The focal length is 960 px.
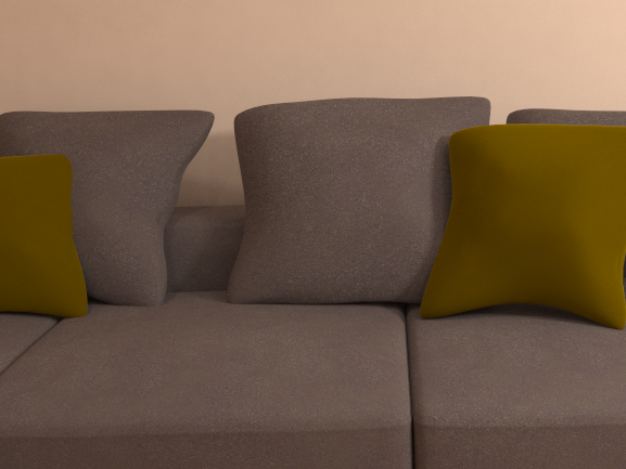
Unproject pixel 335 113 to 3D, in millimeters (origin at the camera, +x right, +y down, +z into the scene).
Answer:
(67, -356, 2819)

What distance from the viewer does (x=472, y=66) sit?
325 centimetres

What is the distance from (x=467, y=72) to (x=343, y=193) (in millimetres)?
848

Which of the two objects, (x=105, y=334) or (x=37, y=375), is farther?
(x=105, y=334)

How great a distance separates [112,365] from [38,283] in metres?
0.57

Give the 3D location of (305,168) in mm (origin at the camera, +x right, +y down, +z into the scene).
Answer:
(-21, -188, 2733)

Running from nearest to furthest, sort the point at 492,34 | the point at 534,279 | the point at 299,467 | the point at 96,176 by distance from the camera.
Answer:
the point at 299,467 < the point at 534,279 < the point at 96,176 < the point at 492,34

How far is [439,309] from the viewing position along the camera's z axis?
2.54m

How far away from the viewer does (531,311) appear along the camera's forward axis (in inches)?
99.5

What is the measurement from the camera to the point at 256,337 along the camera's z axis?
7.91ft

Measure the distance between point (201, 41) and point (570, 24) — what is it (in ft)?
4.09

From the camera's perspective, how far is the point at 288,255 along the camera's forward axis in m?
2.71

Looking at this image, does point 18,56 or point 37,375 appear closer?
point 37,375

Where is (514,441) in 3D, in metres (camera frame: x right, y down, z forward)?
(0.42, 0.43, 2.00)

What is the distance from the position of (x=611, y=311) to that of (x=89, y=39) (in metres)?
1.99

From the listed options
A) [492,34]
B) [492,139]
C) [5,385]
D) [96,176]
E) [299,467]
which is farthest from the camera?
[492,34]

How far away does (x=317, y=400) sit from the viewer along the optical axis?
2073 millimetres

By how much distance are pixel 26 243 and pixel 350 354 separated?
41.1 inches

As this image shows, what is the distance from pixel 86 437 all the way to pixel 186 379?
9.9 inches

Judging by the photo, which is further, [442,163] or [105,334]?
[442,163]

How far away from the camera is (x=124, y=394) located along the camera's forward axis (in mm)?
2142

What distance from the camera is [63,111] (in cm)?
339

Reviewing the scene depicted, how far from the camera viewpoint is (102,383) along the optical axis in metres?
2.20
